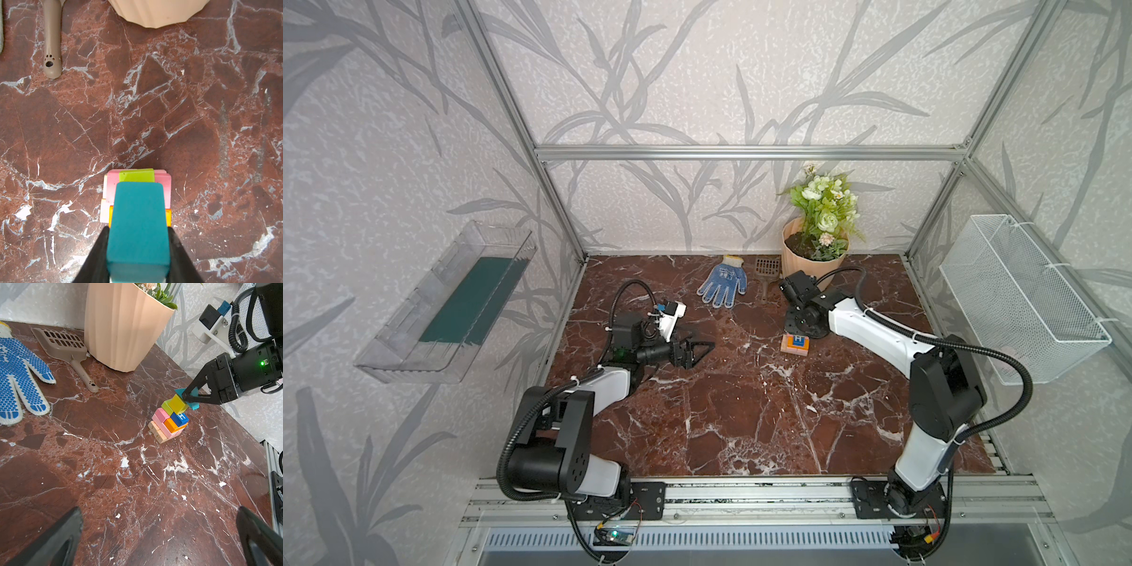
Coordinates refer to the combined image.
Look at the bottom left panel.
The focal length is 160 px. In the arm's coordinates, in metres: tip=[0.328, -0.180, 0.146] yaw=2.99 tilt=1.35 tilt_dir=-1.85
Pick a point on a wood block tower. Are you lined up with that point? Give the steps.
Wood block tower: pixel (169, 420)
Where the gripper would land if it went straight down: (97, 563)
Offset right in the picture ≈ 0.079 m
Offset up in the picture ≈ 0.223 m
Picture right, in the arm's axes = (cos(yaw), sin(yaw)) = (cos(2.99), sin(2.99)) = (-0.989, 0.151)
Picture up, in the arm's axes = (-sin(yaw), cos(yaw)) = (-0.151, -0.989)
Move = offset right × picture right + offset up × picture up = 0.079 × (-0.989, 0.151) + 0.223 × (-0.151, -0.989) = (-0.112, -0.209) m
Target = tip + move = (0.328, -0.180) + (-0.112, -0.209) = (0.216, -0.389) m
Distance to move = √((-0.112)² + (-0.209)²) = 0.237 m
Lined up (within 0.02 m)? 0.237 ≥ 0.02, so no
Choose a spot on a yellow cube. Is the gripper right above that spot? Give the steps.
Yellow cube: pixel (179, 402)
Where the gripper would land if it went straight down: (97, 563)
Offset right in the picture ≈ 0.079 m
Offset up in the picture ≈ 0.234 m
Picture right, in the arm's axes = (cos(yaw), sin(yaw)) = (cos(2.99), sin(2.99)) = (-0.989, 0.151)
Picture up, in the arm's axes = (-sin(yaw), cos(yaw)) = (-0.151, -0.989)
Move = offset right × picture right + offset up × picture up = 0.079 × (-0.989, 0.151) + 0.234 × (-0.151, -0.989) = (-0.113, -0.219) m
Target = tip + move = (0.328, -0.180) + (-0.113, -0.219) = (0.215, -0.399) m
Distance to move = √((-0.113)² + (-0.219)²) = 0.246 m
Lined up (within 0.02 m)? 0.246 ≥ 0.02, so no
